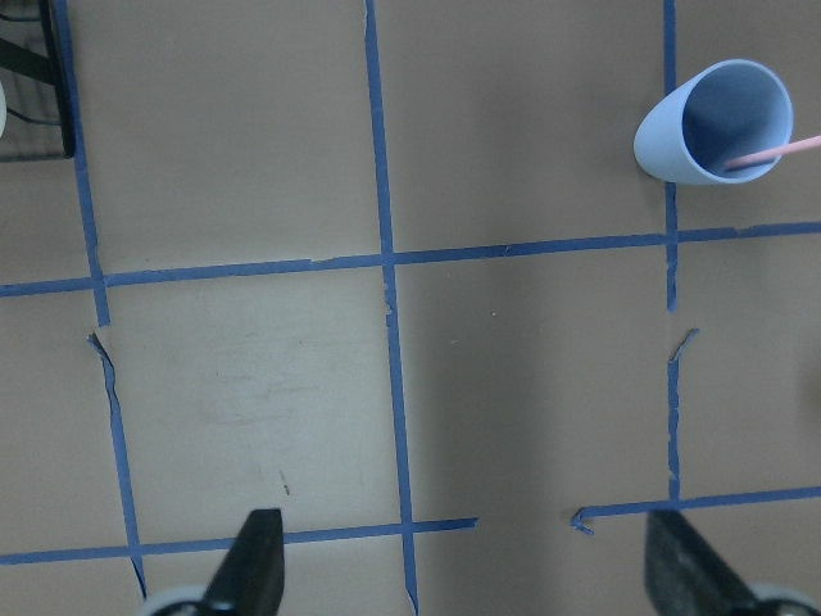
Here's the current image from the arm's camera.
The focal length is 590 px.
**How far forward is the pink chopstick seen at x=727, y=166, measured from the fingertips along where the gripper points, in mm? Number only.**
290

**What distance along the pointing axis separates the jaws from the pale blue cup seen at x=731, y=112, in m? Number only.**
0.301

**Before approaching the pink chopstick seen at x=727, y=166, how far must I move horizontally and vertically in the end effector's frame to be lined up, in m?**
right: 0.218, up: 0.133

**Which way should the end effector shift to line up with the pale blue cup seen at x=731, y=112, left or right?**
right

